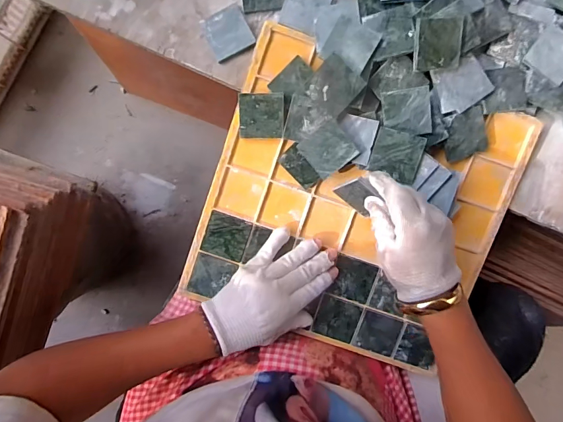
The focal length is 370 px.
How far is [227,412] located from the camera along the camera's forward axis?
0.305 m

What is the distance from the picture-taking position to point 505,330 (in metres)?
0.495

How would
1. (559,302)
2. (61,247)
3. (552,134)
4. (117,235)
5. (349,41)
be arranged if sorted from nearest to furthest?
(349,41), (552,134), (61,247), (559,302), (117,235)

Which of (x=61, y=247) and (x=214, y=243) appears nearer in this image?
(x=214, y=243)

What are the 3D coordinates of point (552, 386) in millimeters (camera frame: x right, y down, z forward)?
(682, 442, 937)

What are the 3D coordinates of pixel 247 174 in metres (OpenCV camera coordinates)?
(-0.039, -0.042, 0.429)

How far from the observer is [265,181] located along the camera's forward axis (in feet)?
1.408

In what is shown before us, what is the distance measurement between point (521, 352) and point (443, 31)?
1.367 ft

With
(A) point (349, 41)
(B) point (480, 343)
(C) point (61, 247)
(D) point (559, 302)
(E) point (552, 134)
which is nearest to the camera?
(B) point (480, 343)

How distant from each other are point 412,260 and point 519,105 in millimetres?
226

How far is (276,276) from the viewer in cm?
39.9

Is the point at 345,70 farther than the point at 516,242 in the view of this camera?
No

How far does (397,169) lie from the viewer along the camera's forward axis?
15.36 inches

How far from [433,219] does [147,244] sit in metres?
0.720

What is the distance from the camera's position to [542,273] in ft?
1.901

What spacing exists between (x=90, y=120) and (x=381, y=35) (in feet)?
2.436

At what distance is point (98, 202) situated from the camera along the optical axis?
772mm

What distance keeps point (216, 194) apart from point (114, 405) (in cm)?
30.3

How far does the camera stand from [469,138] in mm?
402

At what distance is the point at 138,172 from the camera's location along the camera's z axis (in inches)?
35.16

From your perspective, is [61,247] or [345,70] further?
[61,247]

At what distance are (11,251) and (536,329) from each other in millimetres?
656

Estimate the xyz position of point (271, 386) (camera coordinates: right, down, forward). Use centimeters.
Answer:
(-0.9, 15.8, 33.6)
